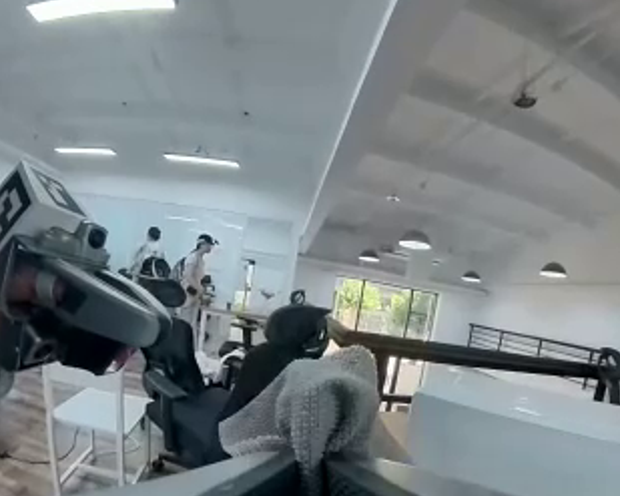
Q1. Tell me the distance from the viewpoint to the surface at (590,195). Roughly is fine. Reply in plain English.
A1. The z-distance from the camera to the surface at (590,195) is 4.3 meters.

Q2. distance camera the surface at (438,153)
Roughly is fine. Reply in plain English.
A2. Seen from the camera, the surface at (438,153) lies at a depth of 4.7 meters.

Q3. Can you see whether the surface at (542,207) or the surface at (109,185) is farther from the camera? Reply in plain English.
A3. For the surface at (542,207) versus the surface at (109,185), the deeper object is the surface at (109,185).

Q4. Between the surface at (448,91) and the surface at (312,123), which is nearer the lens? Reply in plain English.
A4. Measured from the camera, the closer of the surface at (312,123) and the surface at (448,91) is the surface at (448,91).

Q5. Camera-to-surface at (376,165) range? Roughly is fine. Reply in plain English.
A5. The depth of the surface at (376,165) is 5.2 meters.

Q6. Give an estimate of the distance between the surface at (109,185) and the surface at (590,195). Roughly is fine. Reply in plain English.
A6. Measured point to point, the surface at (109,185) and the surface at (590,195) are 9.2 meters apart.

